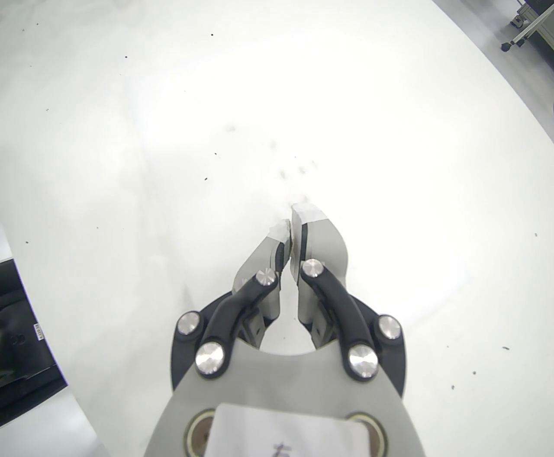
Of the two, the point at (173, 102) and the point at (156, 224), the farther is the point at (173, 102).
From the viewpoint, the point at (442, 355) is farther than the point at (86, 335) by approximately 2.4 centimetres.
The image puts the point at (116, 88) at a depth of 19.2 centimetres.
